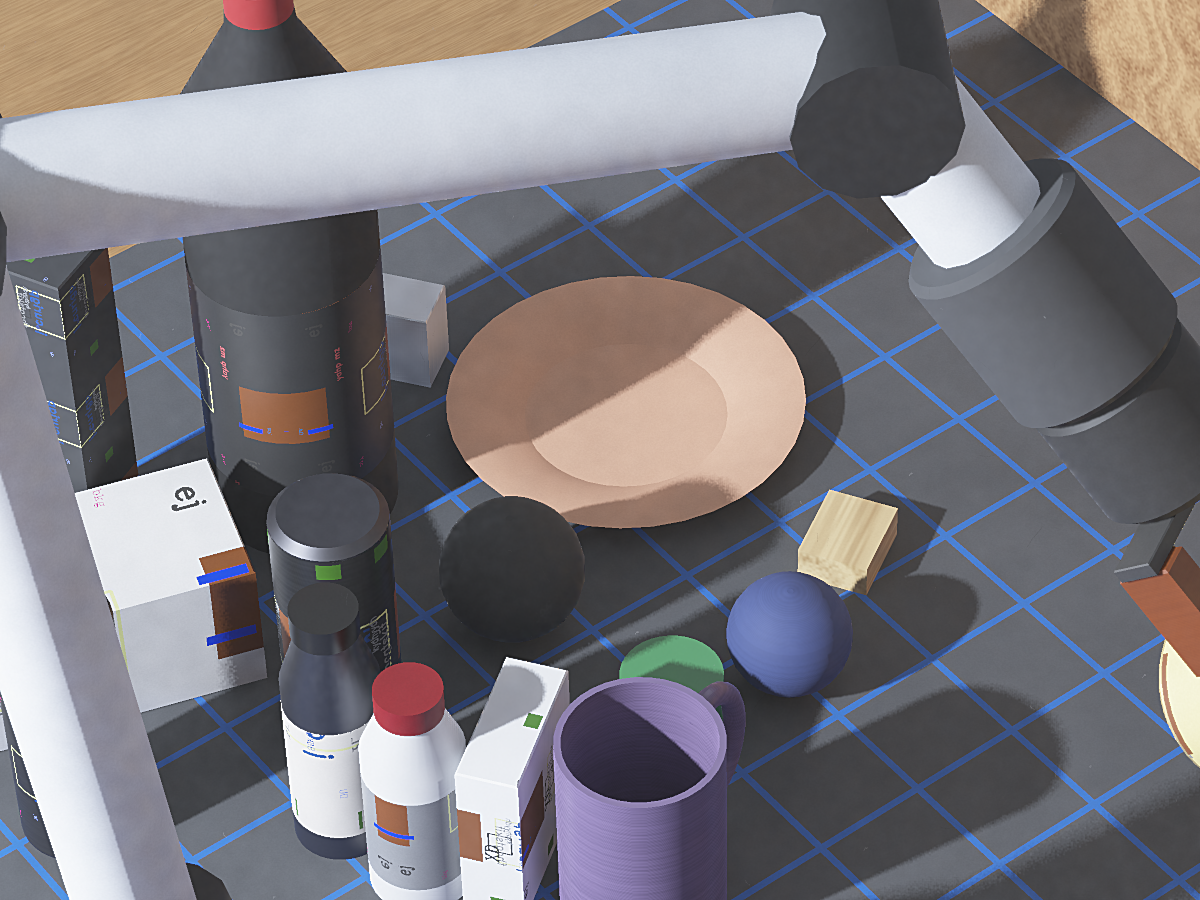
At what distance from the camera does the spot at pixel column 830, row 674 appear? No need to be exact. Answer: approx. 7 feet
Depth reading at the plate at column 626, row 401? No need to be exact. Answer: approx. 7 feet
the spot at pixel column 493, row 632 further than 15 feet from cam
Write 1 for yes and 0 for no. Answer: 0
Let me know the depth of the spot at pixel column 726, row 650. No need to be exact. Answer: approx. 7 feet
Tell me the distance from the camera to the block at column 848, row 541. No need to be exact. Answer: approx. 7 feet
